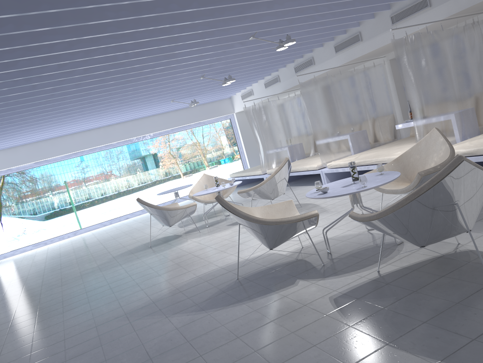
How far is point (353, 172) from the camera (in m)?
3.612
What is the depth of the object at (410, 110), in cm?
649.3
